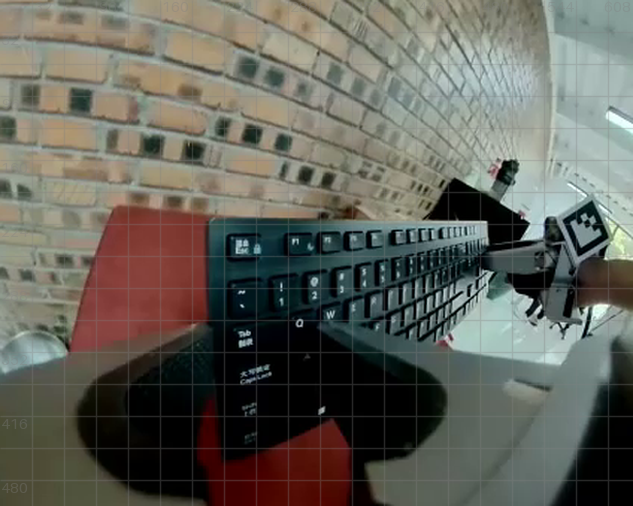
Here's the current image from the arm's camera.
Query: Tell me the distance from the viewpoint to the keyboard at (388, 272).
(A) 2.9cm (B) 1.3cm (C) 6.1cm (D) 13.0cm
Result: D
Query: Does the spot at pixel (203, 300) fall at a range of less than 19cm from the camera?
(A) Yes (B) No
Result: B
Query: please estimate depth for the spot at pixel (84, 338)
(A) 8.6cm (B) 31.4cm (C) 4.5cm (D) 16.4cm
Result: D
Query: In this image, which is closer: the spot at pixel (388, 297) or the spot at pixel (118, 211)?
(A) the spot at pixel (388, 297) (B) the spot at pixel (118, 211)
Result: A
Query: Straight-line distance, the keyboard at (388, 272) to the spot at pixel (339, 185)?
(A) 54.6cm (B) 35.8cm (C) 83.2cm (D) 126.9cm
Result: A
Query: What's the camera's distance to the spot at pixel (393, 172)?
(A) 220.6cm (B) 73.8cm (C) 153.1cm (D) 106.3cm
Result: B
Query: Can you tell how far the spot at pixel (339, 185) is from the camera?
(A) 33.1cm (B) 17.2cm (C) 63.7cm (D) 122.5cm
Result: C
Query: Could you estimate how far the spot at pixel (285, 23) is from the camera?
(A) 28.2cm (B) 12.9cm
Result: A
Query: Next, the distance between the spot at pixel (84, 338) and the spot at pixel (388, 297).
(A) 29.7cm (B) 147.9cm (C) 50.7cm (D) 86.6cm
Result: A
